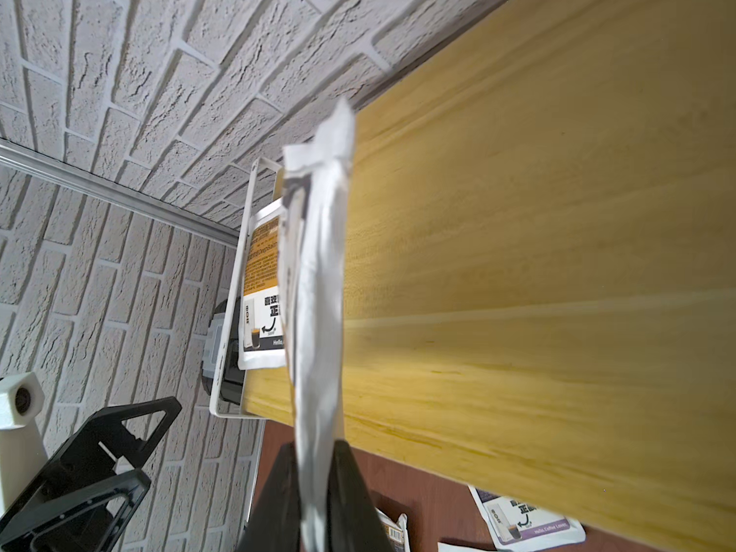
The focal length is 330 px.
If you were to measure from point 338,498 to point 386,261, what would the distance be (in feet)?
0.394

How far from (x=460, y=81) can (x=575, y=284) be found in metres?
0.109

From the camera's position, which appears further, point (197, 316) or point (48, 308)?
point (197, 316)

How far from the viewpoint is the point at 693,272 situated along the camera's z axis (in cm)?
10.3

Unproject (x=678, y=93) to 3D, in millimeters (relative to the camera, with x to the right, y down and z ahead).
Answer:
(92, -51, 116)

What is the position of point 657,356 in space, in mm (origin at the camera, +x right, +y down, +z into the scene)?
(77, 20, 103)

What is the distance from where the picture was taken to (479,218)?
147mm

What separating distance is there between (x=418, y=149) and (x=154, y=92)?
0.394 meters

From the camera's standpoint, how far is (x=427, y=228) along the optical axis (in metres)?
0.165

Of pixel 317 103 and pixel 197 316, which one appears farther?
pixel 197 316

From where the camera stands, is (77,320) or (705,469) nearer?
(705,469)

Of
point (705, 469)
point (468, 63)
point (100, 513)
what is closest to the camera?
point (705, 469)

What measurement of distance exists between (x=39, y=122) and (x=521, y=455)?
0.727 m

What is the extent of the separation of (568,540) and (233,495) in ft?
2.424

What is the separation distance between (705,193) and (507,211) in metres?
0.051

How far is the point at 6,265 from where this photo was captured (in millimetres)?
516

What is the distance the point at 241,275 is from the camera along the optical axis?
256mm

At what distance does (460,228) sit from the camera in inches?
6.00

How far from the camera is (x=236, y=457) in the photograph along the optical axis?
2.654ft

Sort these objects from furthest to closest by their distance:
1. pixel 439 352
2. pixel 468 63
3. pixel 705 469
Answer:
pixel 468 63
pixel 439 352
pixel 705 469

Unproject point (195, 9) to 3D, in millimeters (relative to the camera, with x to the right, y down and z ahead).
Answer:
(-162, -234, 287)

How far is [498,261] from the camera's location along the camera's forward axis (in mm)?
137

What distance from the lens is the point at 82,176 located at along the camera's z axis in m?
0.593
